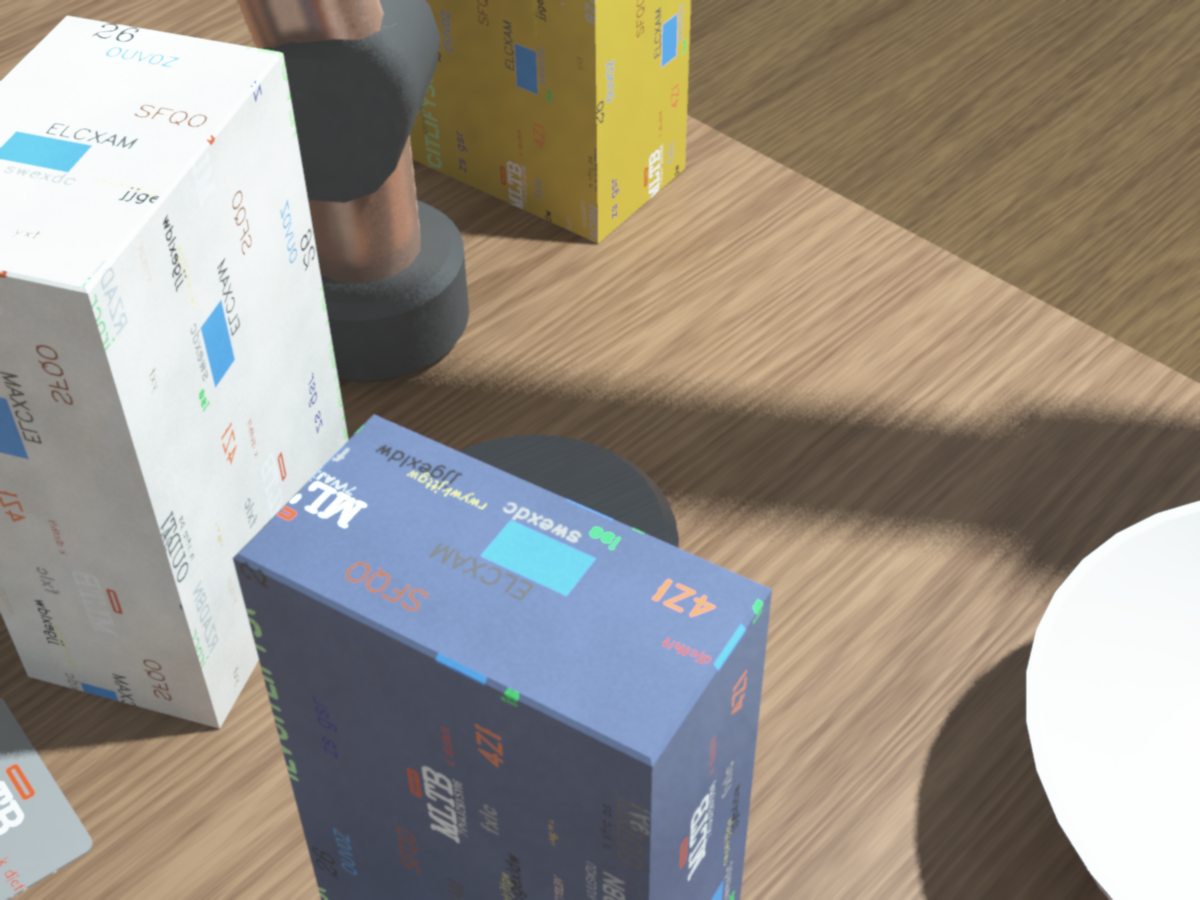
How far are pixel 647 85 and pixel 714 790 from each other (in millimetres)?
361

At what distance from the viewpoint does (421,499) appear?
28.2cm

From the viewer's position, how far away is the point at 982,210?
1.811m

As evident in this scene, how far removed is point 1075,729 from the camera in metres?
0.431

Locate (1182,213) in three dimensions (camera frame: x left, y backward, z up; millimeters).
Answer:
(-639, -1804, 259)

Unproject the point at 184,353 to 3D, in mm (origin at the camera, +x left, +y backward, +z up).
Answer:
(100, -395, 23)

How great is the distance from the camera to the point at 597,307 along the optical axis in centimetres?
58.8

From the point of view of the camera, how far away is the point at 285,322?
447mm

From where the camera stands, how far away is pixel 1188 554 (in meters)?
0.458

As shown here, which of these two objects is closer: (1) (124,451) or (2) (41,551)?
(1) (124,451)

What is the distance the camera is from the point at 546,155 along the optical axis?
0.600 metres

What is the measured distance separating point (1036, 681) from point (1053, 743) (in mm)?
16

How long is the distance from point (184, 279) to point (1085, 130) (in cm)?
169.7

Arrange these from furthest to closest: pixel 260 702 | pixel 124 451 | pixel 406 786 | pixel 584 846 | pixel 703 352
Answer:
1. pixel 703 352
2. pixel 260 702
3. pixel 124 451
4. pixel 406 786
5. pixel 584 846

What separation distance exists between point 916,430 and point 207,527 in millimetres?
238

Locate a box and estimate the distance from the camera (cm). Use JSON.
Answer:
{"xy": [151, 357], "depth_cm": 38.0}

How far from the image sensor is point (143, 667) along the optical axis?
45.2 cm

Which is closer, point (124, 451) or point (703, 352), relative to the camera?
point (124, 451)
